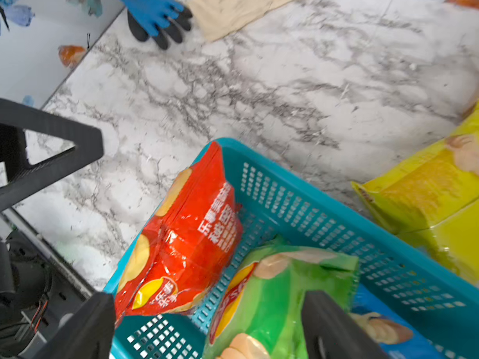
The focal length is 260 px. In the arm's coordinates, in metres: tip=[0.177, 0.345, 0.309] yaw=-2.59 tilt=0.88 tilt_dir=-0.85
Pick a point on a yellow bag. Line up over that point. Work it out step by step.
Yellow bag: pixel (474, 193)
Going straight down, the gripper lands at: (236, 292)
Gap right in the image: about 0.261 m
Gap up in the image: about 0.093 m
Image right, in the arm's axes = (cos(yaw), sin(yaw)) = (cos(-2.59), sin(-2.59)) = (-0.852, -0.524)
Image up, in the arm's axes = (-sin(yaw), cos(yaw)) = (0.524, -0.852)
Move = gap right * image right + gap up * image up = 0.261 * (-0.852, -0.524) + 0.093 * (0.524, -0.852) = (-0.174, -0.216) m
Goal = tip + move = (0.177, 0.345) + (-0.174, -0.216) = (0.003, 0.129) m
Distance to move = sqrt((-0.174)^2 + (-0.216)^2) = 0.277 m
Lined up before moving (within 0.02 m)? 0.277 >= 0.02, so no
